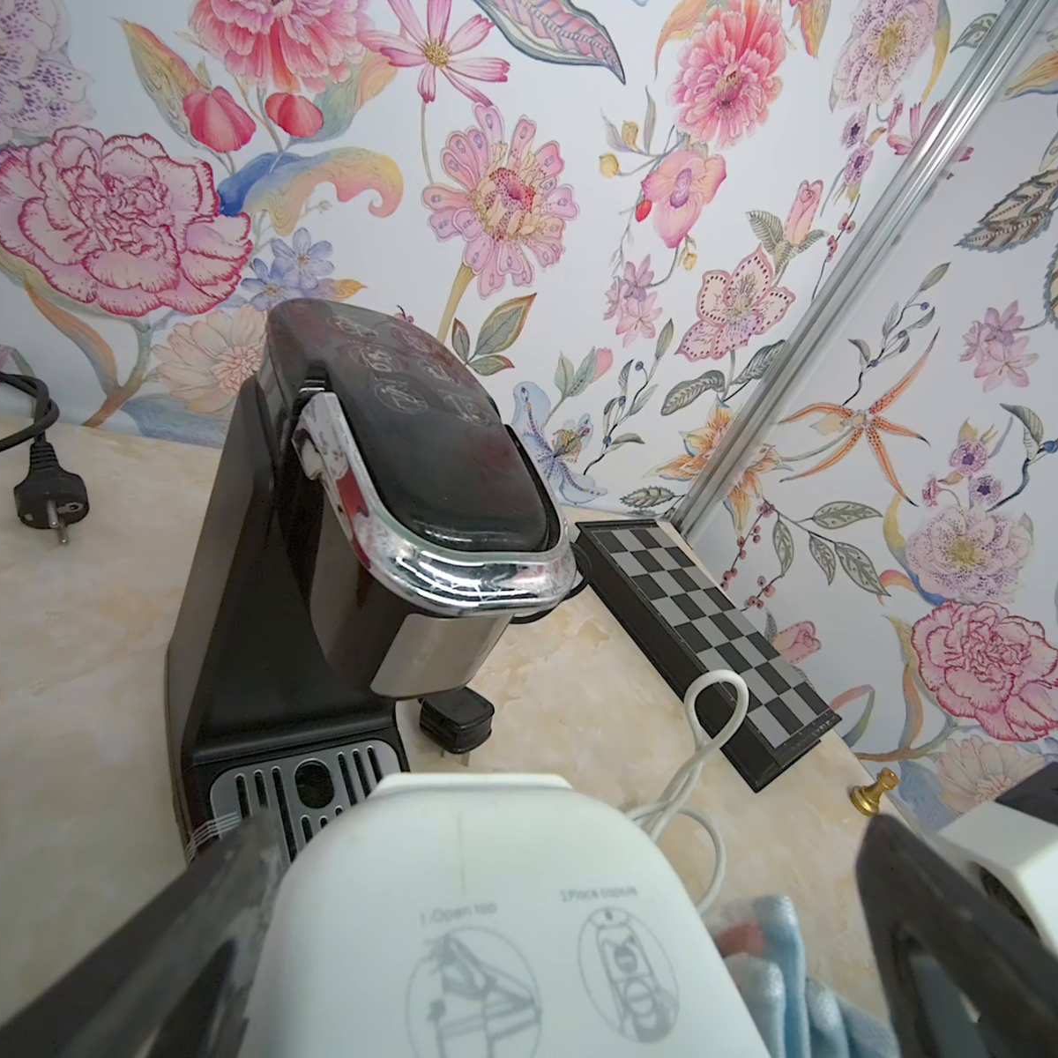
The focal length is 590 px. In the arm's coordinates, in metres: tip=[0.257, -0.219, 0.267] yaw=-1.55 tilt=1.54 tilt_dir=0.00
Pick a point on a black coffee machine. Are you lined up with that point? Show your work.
Black coffee machine: pixel (374, 513)
Where the gripper would land, going straight down: below the picture
Offset right in the picture ~ -0.055 m
Offset up in the picture ~ 0.112 m
Picture right, in the arm's axes = (cos(yaw), sin(yaw)) = (cos(-1.55), sin(-1.55)) = (0.021, -1.000)
Picture up, in the arm's axes = (-sin(yaw), cos(yaw)) = (1.000, 0.021)
Move = offset right * picture right + offset up * picture up = -0.055 * (0.021, -1.000) + 0.112 * (1.000, 0.021) = (0.111, 0.057) m
Goal = tip + move = (0.257, -0.219) + (0.111, 0.057) = (0.368, -0.162) m
Length of the move = sqrt(0.111**2 + 0.057**2) = 0.125 m
Lined up (within 0.02 m)? 0.125 >= 0.02, so no
